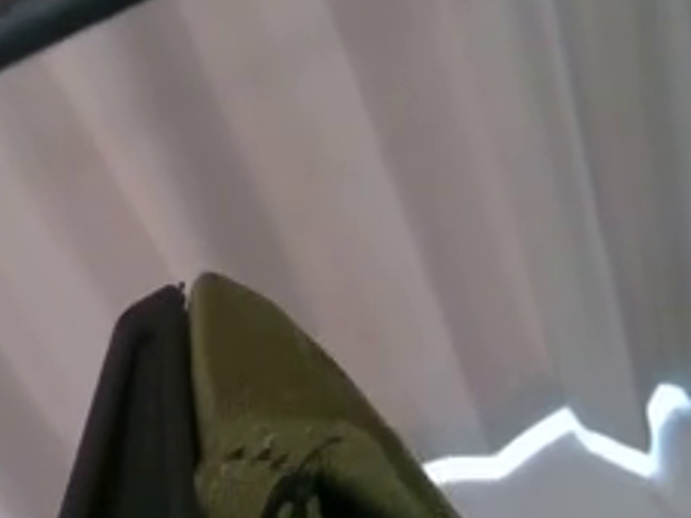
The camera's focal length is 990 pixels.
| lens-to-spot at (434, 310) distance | 1.38m |
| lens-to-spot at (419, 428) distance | 1.50m |
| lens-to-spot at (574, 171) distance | 1.27m |
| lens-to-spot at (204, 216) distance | 1.20m |
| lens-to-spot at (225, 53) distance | 1.10m |
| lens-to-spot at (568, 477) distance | 1.50m |
